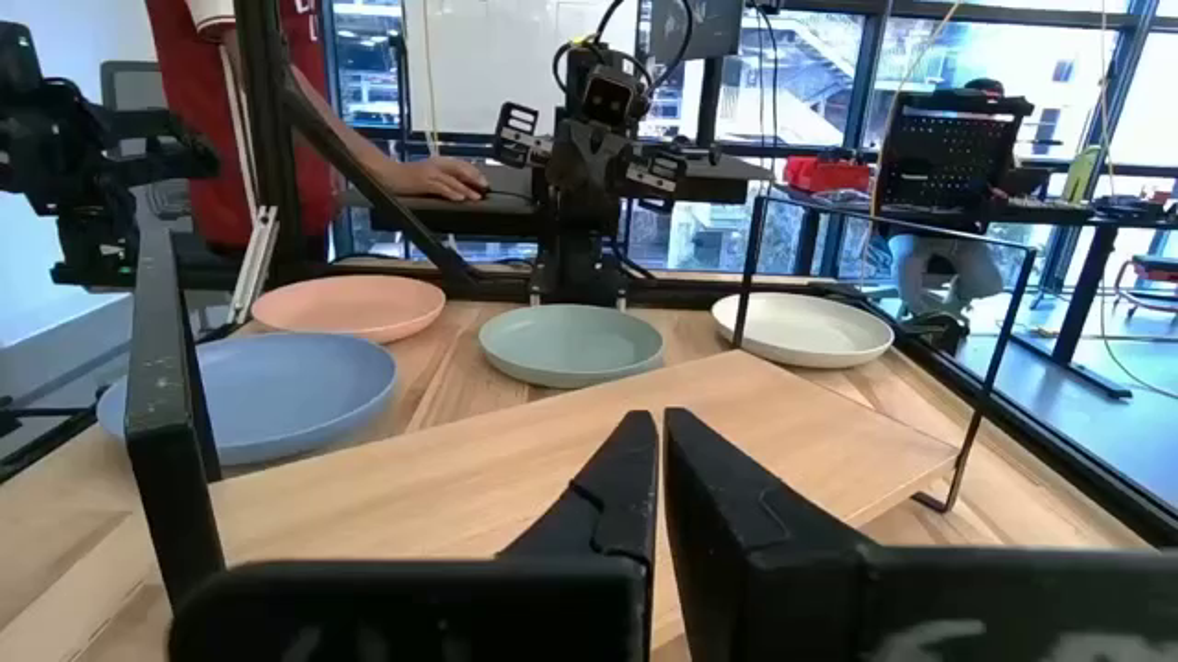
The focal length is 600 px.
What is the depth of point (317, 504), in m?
0.293
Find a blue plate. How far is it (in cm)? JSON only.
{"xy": [297, 385], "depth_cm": 49.7}
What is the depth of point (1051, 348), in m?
3.222
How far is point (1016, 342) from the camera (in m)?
3.323
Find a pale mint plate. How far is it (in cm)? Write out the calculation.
Location: (565, 346)
Opposite edges: (483, 346), (661, 346)
Span in the image = 661 − 483 = 178 px
Physical span ≈ 17.7 cm
Distance = focal length × physical span ÷ span in the image = 600 × 17.7 ÷ 178 = 59.7 cm
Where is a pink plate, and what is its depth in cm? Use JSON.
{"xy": [378, 309], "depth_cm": 70.1}
